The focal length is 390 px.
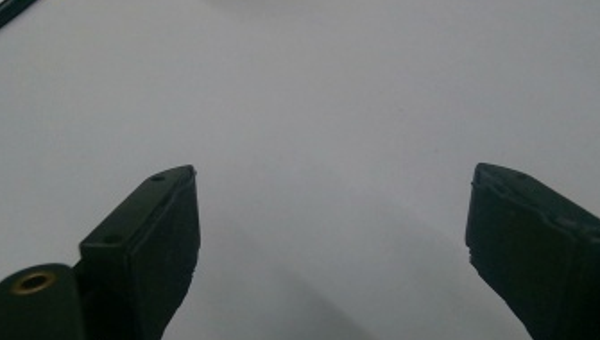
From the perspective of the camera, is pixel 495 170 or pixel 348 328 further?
pixel 348 328

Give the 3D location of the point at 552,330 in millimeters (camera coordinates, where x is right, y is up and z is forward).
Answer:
(45, -29, 70)

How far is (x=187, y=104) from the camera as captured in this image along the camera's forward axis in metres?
0.190

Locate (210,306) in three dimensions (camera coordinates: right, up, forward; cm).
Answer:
(-3.0, -4.7, 13.3)

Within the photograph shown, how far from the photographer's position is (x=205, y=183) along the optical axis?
163mm

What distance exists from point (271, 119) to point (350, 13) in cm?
11.2

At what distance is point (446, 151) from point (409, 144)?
0.060 ft

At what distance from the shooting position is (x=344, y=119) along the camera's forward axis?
193 mm

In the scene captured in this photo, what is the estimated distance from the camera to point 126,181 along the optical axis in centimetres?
16.0

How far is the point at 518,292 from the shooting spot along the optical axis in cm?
7.8

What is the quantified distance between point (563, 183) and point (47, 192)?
0.226 meters

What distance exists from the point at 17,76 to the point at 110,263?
7.07 inches

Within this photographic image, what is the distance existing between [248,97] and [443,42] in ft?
0.438

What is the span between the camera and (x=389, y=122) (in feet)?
0.640

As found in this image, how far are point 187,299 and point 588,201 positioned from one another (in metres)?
0.179

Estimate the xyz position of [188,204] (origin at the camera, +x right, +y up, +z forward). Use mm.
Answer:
(-25, -8, 89)

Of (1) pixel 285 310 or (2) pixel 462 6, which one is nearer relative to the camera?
(1) pixel 285 310

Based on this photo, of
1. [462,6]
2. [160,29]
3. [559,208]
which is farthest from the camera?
[462,6]

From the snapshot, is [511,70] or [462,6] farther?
[462,6]

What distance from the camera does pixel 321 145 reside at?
182 millimetres

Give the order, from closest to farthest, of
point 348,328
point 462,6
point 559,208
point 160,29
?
1. point 559,208
2. point 348,328
3. point 160,29
4. point 462,6

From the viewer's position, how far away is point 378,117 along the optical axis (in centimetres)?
19.7

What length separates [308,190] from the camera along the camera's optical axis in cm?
16.6
